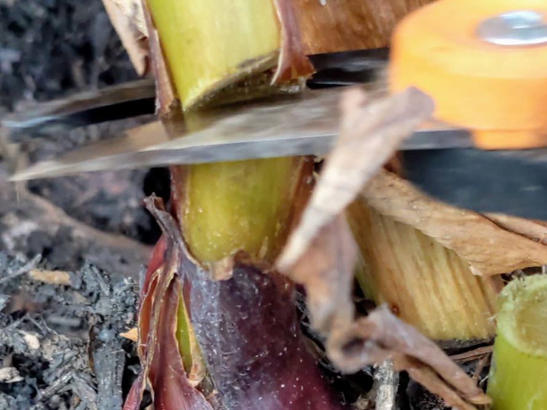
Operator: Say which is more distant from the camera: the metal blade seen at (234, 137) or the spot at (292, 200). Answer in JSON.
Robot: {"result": "spot at (292, 200)"}
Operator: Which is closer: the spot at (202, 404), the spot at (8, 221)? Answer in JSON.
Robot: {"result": "spot at (202, 404)"}
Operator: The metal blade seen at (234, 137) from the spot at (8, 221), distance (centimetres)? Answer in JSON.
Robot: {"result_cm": 14.2}
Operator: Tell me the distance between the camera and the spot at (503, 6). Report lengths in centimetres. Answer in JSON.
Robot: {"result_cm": 16.8}
